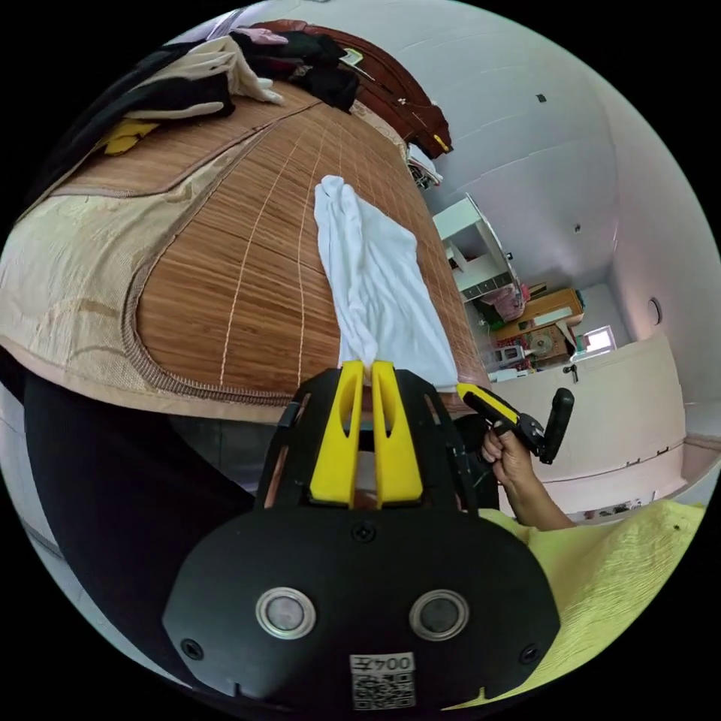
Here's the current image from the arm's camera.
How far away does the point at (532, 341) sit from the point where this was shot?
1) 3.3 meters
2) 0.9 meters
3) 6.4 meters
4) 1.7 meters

1)

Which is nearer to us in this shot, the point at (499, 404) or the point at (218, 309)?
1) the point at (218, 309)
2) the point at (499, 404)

1)

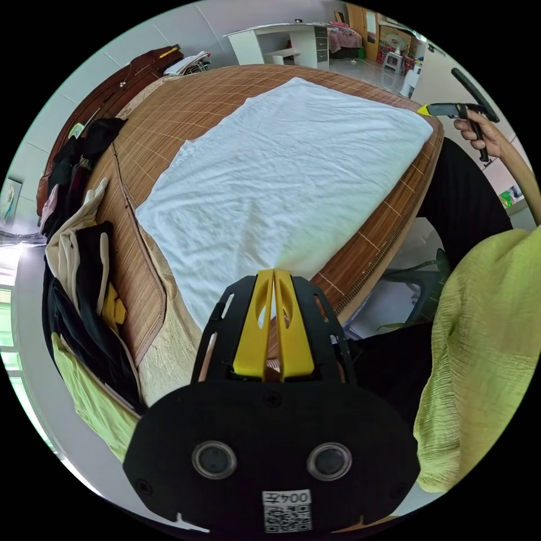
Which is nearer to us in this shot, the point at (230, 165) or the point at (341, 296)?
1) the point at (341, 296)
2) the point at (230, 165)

1)

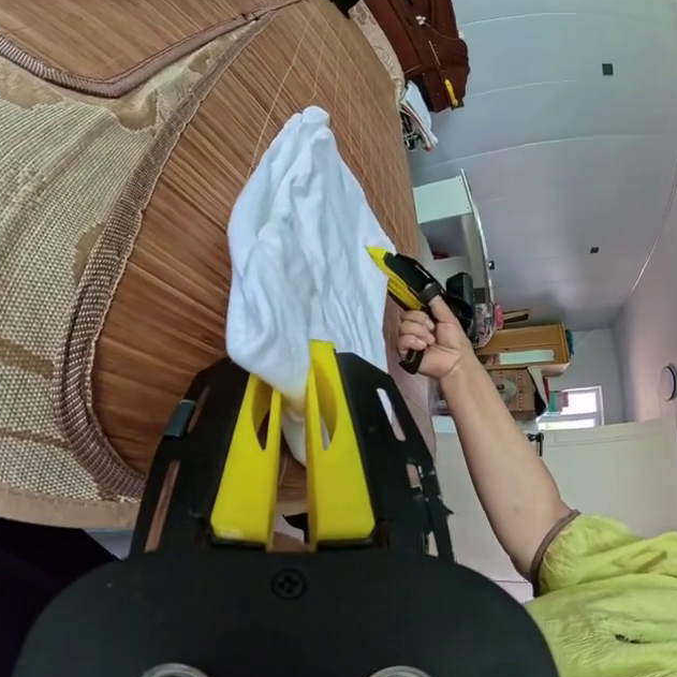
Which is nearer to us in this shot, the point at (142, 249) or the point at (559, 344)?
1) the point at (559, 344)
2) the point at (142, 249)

2)

